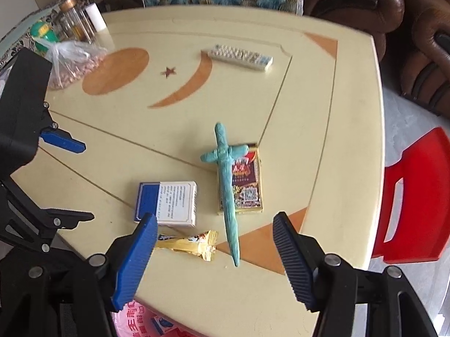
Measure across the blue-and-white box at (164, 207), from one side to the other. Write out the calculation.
Actual span ~ 6.3 cm
Opposite edges: (164, 226), (166, 181)
Span in the image = sqrt((166 - 164)**2 + (226 - 181)**2) = 45 px
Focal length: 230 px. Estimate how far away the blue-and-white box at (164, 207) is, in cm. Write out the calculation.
Distance from the camera = focal length * actual span / span in the image = 230 * 6.3 / 45 = 32.2 cm
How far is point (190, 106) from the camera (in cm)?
41.2
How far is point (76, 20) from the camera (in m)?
0.568
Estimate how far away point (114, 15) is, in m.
0.770
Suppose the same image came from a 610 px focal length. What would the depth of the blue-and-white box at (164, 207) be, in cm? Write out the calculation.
Distance from the camera = focal length * actual span / span in the image = 610 * 6.3 / 45 = 85.4 cm
